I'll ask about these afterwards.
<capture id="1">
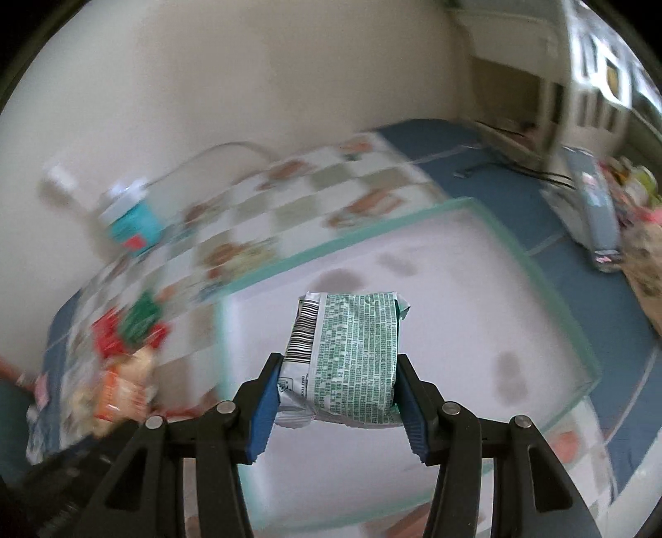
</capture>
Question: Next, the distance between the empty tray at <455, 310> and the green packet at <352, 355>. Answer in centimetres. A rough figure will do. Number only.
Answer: 14

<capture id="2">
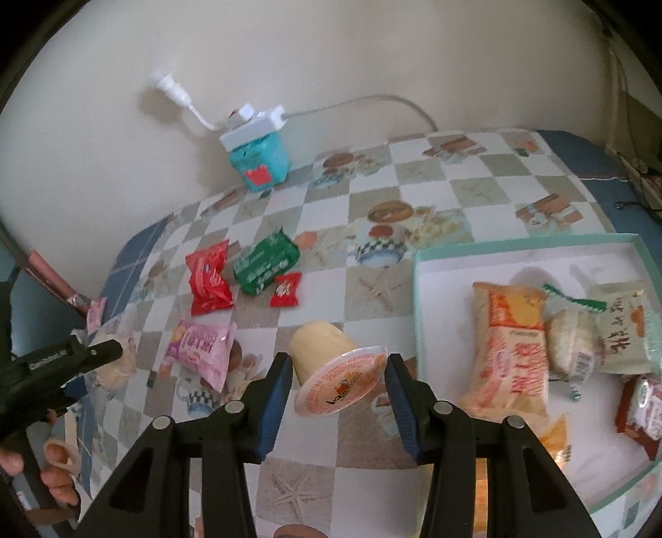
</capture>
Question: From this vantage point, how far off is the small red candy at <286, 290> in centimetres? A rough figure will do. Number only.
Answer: 25

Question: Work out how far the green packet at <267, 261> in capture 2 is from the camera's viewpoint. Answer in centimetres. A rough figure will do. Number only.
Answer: 26

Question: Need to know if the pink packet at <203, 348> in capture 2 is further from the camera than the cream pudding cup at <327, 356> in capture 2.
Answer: Yes

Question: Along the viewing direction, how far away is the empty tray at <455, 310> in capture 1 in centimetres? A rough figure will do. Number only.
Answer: 21

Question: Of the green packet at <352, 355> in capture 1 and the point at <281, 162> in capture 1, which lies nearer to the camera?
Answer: green packet at <352, 355> in capture 1

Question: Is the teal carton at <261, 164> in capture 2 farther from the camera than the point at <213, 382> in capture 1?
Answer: Yes

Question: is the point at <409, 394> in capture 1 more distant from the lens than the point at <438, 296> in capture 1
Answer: No

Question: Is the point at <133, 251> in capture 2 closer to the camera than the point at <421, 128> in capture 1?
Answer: No

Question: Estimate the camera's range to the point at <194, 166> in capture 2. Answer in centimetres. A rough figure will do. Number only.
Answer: 44

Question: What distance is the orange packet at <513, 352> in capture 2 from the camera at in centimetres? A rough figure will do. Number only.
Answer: 13

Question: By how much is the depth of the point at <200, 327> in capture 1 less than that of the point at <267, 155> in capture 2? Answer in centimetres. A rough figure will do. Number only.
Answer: 9

